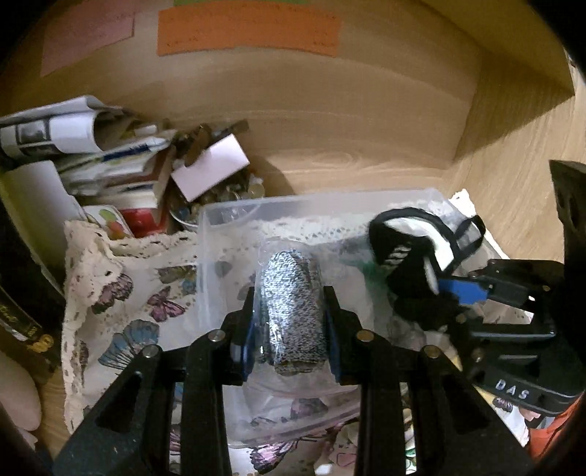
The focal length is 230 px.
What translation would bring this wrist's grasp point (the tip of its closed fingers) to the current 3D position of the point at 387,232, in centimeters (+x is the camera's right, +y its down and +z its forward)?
(6.1, -3.7, 0.5)

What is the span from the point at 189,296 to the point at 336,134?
0.270 meters

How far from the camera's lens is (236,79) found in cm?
20.2

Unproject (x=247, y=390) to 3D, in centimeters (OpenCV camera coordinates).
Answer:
(-3.3, 11.2, 13.3)

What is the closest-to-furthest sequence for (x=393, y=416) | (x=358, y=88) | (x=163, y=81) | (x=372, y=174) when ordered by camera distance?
1. (x=393, y=416)
2. (x=163, y=81)
3. (x=358, y=88)
4. (x=372, y=174)

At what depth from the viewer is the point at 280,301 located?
98mm

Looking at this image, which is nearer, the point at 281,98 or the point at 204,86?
the point at 204,86

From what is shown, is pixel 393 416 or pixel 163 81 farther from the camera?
pixel 163 81

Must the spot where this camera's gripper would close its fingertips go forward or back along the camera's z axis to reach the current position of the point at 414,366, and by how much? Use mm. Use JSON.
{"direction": "back", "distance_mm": 68}

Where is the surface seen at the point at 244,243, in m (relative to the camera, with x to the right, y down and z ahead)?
(-0.048, 0.007, 0.224)

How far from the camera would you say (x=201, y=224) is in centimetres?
15.0

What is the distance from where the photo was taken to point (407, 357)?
67 mm

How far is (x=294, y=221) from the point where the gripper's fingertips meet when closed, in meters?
0.123

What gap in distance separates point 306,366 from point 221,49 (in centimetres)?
28.2

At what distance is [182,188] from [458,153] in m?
0.502

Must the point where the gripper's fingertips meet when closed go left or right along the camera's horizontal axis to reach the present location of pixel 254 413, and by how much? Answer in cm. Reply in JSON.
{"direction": "left", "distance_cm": 2.7}

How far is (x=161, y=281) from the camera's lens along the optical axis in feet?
0.604

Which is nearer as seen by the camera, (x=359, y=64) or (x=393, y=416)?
(x=393, y=416)

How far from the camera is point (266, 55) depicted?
190mm

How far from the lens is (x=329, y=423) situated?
0.361 ft

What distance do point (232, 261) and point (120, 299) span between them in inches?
4.80

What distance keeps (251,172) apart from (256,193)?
69 mm

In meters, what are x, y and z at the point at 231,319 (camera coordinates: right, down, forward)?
(-0.027, 0.036, 0.091)

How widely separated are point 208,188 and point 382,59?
0.281 meters

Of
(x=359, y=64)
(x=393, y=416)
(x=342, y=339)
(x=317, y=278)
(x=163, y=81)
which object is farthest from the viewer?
(x=359, y=64)

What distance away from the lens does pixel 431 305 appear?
112mm

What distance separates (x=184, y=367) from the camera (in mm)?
64
